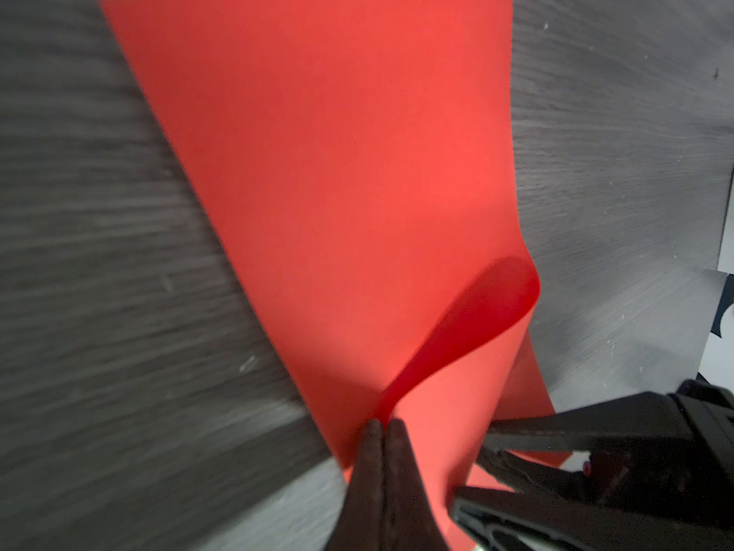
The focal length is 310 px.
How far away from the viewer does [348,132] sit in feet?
0.224

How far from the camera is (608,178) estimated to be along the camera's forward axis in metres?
0.149

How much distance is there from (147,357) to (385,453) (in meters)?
0.058

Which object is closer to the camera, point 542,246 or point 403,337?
point 403,337

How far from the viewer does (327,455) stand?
97 mm

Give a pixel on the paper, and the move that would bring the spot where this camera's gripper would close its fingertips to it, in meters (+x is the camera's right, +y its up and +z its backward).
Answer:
(336, 190), offset (-0.010, 0.066, 0.025)

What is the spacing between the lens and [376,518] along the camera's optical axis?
0.062m

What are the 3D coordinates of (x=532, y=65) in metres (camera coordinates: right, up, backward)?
(0.057, 0.067, -0.100)

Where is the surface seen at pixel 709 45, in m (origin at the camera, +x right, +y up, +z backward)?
(0.220, 0.138, -0.182)

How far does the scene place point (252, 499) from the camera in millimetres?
86

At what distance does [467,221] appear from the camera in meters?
0.096

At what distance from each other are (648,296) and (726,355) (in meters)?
0.445

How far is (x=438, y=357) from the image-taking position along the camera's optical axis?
3.97 inches

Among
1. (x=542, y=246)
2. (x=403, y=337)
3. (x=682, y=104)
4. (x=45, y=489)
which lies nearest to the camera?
(x=45, y=489)

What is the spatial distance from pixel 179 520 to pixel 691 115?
32.5cm

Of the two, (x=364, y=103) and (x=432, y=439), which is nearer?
(x=364, y=103)

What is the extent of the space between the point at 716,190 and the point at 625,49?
26.5 centimetres

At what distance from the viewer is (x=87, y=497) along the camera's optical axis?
0.066 meters
